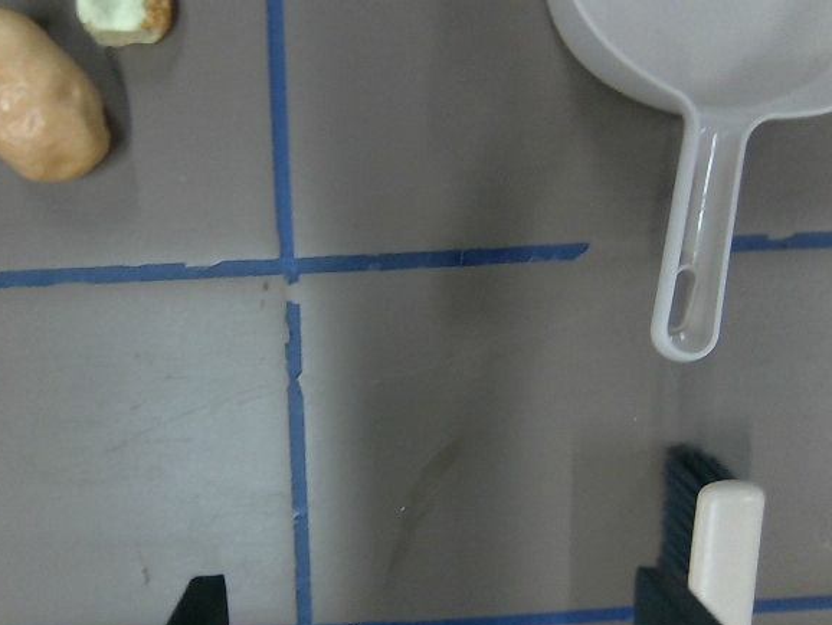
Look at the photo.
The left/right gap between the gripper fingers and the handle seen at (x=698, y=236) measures 15 centimeters right.
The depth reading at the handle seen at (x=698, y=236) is 34 centimeters.
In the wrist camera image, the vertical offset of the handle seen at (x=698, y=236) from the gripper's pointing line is 9 centimeters up.
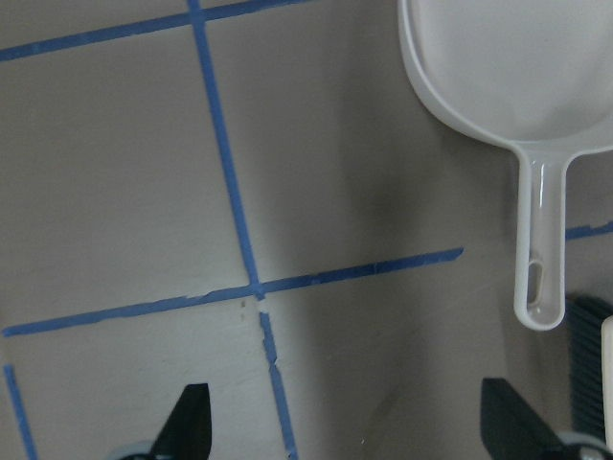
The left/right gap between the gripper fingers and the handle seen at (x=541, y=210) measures 15 centimeters right.
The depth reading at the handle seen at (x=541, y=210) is 32 centimeters.
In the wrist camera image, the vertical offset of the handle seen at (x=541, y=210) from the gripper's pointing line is 5 centimeters up.
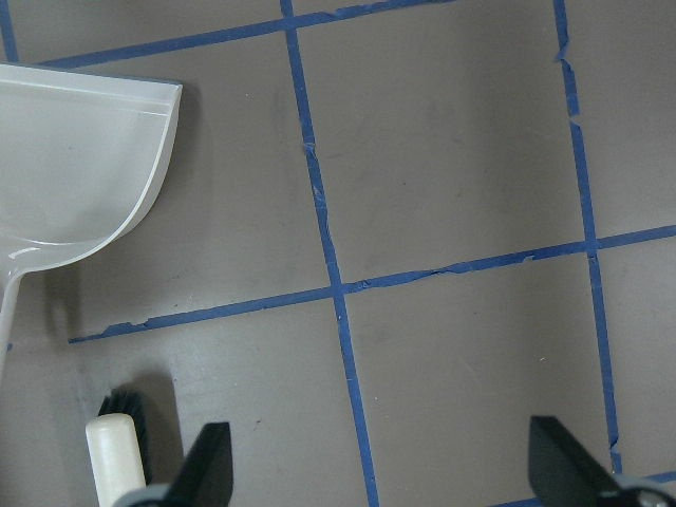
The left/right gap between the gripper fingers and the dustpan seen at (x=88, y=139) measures 23 centimeters left.
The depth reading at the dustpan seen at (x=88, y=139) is 43 centimeters.
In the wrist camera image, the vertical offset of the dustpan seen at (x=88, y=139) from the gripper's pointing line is 13 centimeters up.
